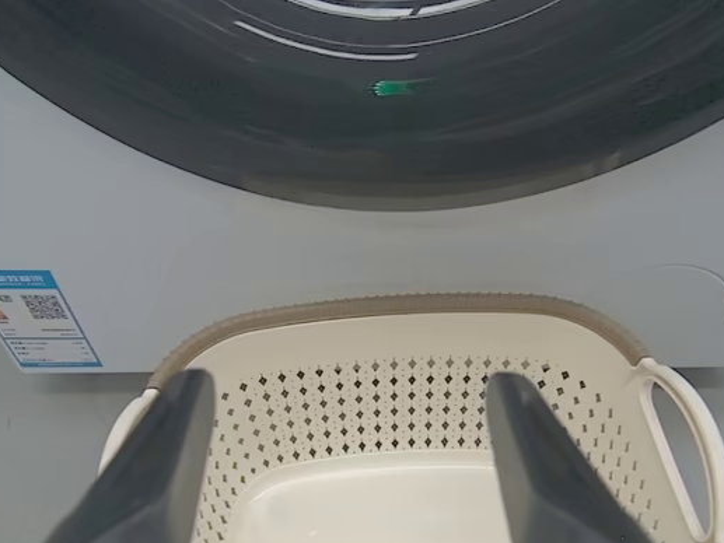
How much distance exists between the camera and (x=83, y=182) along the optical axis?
1.259ft

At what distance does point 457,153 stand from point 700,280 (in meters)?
0.22

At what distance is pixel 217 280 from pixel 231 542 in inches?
6.32

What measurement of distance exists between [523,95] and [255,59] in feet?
0.37

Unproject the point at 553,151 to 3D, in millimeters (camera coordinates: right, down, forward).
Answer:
(85, -53, 306)

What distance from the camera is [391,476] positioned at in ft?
1.45

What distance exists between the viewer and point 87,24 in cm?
29.2

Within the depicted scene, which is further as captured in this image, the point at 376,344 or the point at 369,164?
the point at 376,344

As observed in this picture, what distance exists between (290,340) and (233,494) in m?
0.11

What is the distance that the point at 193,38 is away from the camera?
0.30 m

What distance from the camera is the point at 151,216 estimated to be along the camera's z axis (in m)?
0.40

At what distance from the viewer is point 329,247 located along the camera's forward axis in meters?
0.41

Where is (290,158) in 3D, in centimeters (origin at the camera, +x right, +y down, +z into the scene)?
(-3.2, -5.2, 31.9)

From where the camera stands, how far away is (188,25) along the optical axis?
0.29 m

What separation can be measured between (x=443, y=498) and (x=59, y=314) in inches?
11.04

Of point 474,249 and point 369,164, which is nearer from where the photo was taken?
point 369,164

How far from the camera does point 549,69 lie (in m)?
0.29

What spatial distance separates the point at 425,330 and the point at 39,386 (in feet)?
0.94

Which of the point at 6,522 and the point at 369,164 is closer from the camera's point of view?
the point at 369,164

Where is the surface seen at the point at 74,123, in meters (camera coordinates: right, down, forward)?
(-0.148, -0.076, 0.358)

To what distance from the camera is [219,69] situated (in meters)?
0.30
